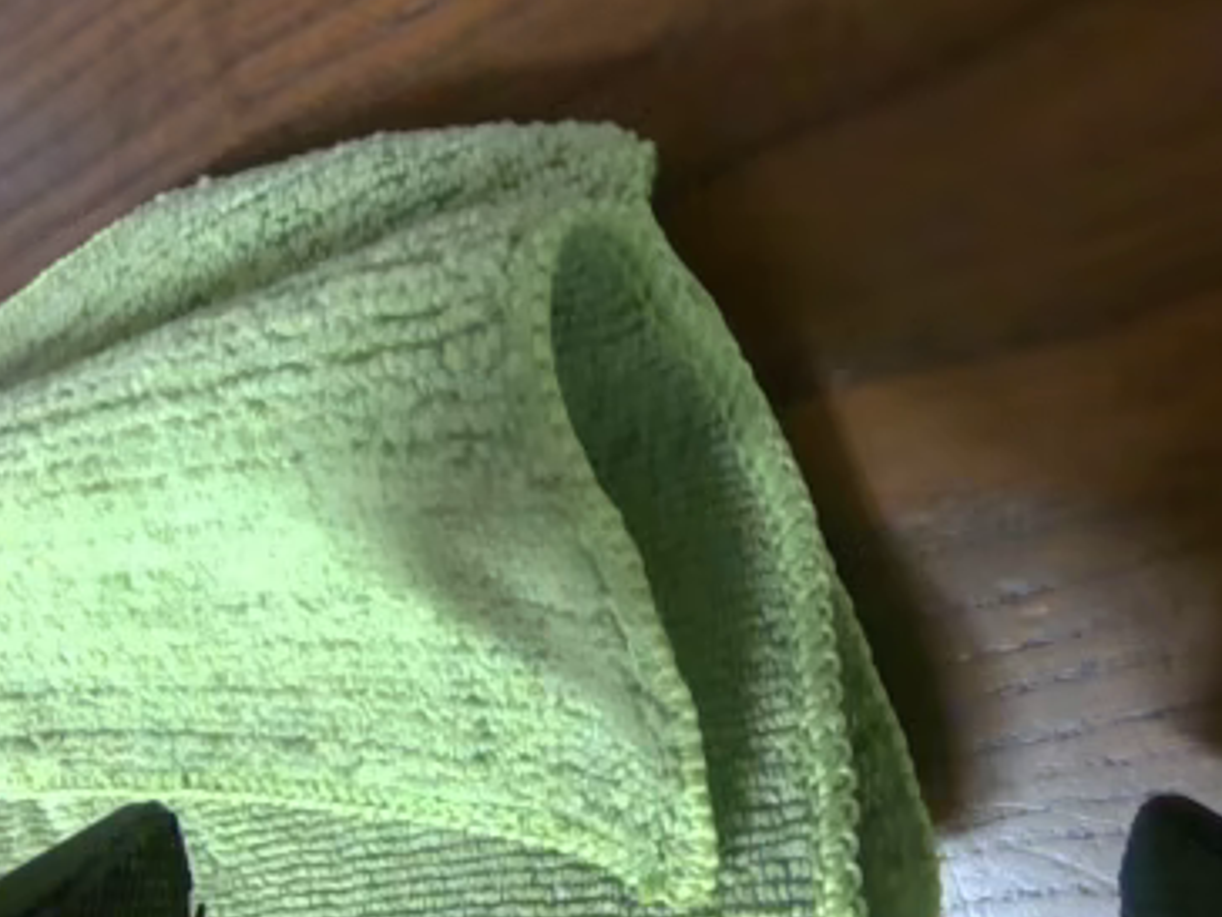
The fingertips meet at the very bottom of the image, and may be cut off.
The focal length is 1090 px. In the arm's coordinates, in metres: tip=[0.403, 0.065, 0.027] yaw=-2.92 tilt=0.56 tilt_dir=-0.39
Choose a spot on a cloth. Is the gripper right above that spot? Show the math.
Cloth: pixel (350, 471)
Going straight down, the gripper lands at: (789, 749)
Offset right in the image ≈ -0.036 m
Offset up in the image ≈ 0.034 m
Image right, in the arm's axes = (cos(yaw), sin(yaw)) = (cos(-2.92), sin(-2.92)) = (-0.976, -0.220)
Image up, in the arm's axes = (-sin(yaw), cos(yaw)) = (0.220, -0.976)
Move = offset right * image right + offset up * image up = -0.036 * (-0.976, -0.220) + 0.034 * (0.220, -0.976) = (0.043, -0.025) m
Goal = tip + move = (0.403, 0.065) + (0.043, -0.025) = (0.446, 0.040) m
Distance to move = sqrt(0.043^2 + (-0.025)^2) = 0.050 m
Lined up (within 0.02 m)? 0.050 >= 0.02, so no
